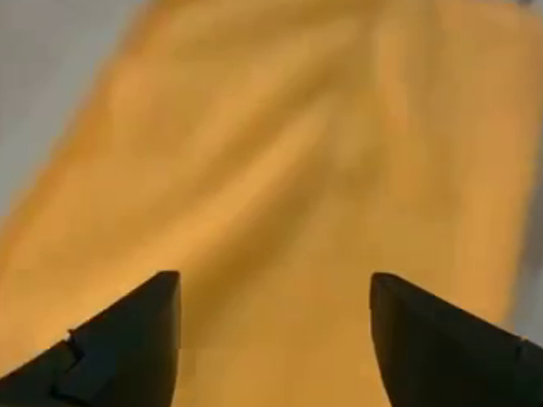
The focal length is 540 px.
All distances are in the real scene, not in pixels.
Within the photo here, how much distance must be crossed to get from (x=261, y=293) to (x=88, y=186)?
75 millimetres

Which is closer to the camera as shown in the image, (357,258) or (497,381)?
(497,381)

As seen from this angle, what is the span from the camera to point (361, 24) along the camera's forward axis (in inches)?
10.02

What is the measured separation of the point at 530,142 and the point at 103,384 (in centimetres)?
24.2

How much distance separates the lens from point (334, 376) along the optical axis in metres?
0.193

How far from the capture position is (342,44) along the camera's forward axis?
24.8cm

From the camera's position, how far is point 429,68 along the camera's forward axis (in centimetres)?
25.5

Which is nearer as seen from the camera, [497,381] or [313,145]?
[497,381]

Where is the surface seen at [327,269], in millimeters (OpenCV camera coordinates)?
(21, 25, 207)

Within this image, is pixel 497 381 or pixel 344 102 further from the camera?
pixel 344 102

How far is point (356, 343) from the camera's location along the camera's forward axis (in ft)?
0.654

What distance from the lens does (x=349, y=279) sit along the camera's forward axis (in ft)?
0.682

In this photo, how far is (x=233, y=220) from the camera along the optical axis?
0.669 feet

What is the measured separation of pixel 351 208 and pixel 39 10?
0.499 ft

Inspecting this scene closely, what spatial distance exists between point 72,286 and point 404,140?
0.488ft

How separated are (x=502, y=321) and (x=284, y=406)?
0.095 meters

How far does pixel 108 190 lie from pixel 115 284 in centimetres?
3.6

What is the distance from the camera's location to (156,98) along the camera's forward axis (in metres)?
0.214

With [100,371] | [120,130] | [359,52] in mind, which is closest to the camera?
[100,371]

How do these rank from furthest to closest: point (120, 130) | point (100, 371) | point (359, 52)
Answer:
point (359, 52) → point (120, 130) → point (100, 371)

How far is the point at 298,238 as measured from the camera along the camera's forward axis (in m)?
0.208

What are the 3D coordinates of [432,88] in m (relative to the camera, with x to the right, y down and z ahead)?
(0.073, -0.052, 0.251)

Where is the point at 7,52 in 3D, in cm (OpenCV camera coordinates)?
(-10.5, -6.0, 20.5)
